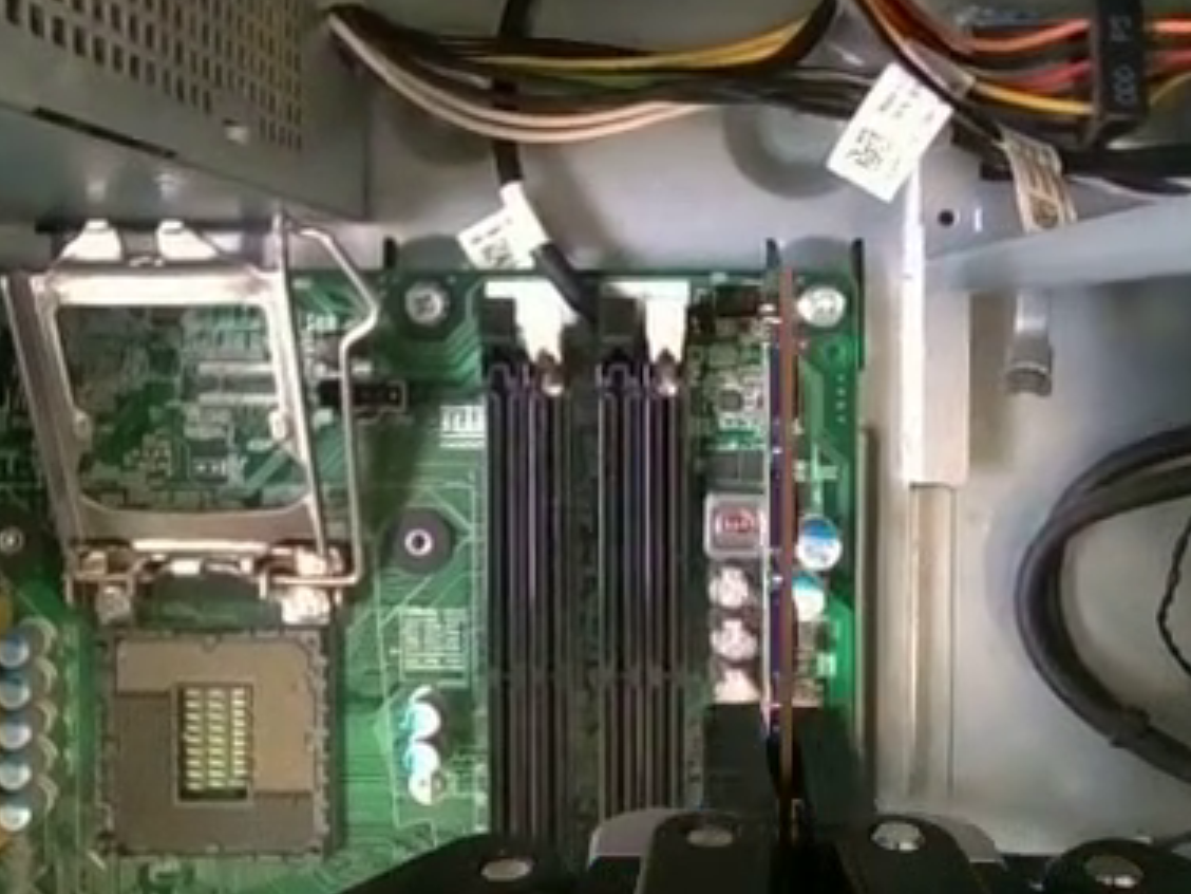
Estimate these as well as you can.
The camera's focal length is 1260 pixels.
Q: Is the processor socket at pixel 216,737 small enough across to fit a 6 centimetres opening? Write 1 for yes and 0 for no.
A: 1
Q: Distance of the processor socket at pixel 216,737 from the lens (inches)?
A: approximately 9.0 inches
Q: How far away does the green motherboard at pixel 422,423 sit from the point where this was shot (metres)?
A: approximately 0.228 metres
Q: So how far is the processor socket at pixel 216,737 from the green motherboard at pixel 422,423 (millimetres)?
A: approximately 69 millimetres
